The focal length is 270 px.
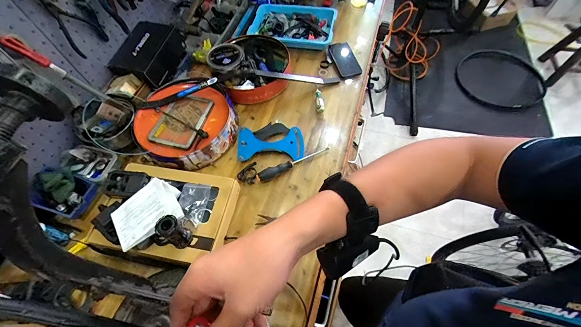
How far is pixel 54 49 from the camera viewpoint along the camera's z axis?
701 millimetres

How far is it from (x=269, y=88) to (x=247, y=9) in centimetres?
46.2

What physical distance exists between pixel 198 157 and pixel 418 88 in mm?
1865

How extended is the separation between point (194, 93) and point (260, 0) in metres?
0.560

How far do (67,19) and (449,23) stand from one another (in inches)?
94.25

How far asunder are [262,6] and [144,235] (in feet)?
3.154

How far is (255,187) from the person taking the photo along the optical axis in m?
0.762

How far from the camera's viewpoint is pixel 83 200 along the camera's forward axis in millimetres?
728

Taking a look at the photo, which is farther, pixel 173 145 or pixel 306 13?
pixel 306 13

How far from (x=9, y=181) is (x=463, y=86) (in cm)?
254.8

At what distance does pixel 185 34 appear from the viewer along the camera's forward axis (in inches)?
38.46

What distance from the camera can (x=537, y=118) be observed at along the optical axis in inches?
76.56

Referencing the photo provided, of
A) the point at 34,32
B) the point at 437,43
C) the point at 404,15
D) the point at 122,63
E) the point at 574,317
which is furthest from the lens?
the point at 437,43

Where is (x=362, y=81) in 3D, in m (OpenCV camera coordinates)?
(0.253, -0.290, 0.956)

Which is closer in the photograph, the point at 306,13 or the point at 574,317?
the point at 574,317

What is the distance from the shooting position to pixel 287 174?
0.772 metres

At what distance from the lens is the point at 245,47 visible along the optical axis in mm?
1002

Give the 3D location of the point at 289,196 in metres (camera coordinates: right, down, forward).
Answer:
(-0.002, 0.091, 0.759)

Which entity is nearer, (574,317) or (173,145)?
(574,317)

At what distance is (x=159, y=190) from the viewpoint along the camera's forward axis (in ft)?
2.044

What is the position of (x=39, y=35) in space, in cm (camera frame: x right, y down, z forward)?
(-61.3, -31.4, 66.3)

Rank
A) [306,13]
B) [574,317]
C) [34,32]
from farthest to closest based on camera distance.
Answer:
[306,13] → [34,32] → [574,317]

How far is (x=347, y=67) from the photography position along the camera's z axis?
959 millimetres
